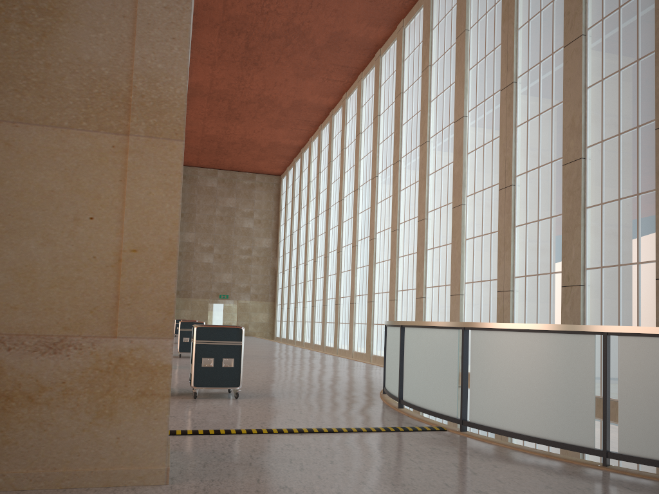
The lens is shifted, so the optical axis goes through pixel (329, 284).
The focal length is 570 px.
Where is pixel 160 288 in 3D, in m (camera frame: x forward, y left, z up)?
(5.82, 1.73, -0.04)

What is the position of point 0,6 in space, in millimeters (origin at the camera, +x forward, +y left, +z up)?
(5595, 3228, 2728)

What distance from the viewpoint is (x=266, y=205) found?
60983 millimetres

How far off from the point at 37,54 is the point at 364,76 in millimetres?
31561

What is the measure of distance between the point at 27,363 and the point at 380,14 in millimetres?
27972

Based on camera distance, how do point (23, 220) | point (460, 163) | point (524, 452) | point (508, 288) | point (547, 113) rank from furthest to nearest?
1. point (460, 163)
2. point (508, 288)
3. point (547, 113)
4. point (524, 452)
5. point (23, 220)

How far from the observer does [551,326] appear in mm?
7713

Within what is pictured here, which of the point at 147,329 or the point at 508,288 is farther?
the point at 508,288

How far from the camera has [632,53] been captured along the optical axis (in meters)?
14.2

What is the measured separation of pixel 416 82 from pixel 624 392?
76.3ft

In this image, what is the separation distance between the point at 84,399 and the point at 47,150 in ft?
8.15

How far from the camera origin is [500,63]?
20.2 metres

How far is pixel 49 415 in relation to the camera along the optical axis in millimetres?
5477

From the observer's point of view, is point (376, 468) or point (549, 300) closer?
point (376, 468)

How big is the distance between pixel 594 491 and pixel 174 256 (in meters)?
5.06

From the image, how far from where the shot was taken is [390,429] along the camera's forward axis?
9.00 m

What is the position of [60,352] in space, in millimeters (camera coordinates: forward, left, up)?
(5535, 2612, -660)

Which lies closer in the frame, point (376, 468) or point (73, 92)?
point (73, 92)

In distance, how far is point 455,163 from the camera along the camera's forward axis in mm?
22764

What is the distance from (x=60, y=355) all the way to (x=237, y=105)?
39.0 m

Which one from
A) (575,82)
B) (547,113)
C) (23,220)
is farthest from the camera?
(547,113)

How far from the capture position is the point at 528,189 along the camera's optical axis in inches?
715

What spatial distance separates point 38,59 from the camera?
566cm
